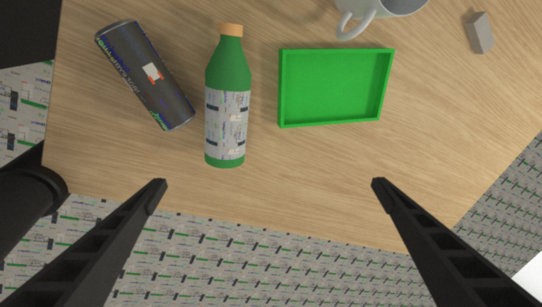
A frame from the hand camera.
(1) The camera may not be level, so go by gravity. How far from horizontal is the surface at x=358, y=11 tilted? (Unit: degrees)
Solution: About 90°.
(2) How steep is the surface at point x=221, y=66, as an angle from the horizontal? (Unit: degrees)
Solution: About 36°.
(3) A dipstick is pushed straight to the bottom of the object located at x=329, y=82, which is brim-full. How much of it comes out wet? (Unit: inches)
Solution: About 0.6 inches.
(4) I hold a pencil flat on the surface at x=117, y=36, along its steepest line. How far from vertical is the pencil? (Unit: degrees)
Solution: About 79°.
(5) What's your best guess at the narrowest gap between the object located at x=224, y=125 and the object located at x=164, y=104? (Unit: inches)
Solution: About 0.5 inches.
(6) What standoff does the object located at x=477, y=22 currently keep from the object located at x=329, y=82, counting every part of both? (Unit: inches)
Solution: About 5.9 inches.
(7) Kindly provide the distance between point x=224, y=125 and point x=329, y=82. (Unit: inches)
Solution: About 7.6 inches.
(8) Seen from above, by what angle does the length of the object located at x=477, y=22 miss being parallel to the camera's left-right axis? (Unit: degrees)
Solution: About 45°.
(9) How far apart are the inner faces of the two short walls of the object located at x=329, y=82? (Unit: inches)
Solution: About 7.0 inches.
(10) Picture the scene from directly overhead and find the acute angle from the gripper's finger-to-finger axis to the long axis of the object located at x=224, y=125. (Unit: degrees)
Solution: About 82°.
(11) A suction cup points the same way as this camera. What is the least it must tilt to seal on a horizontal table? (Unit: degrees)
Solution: About 31°.
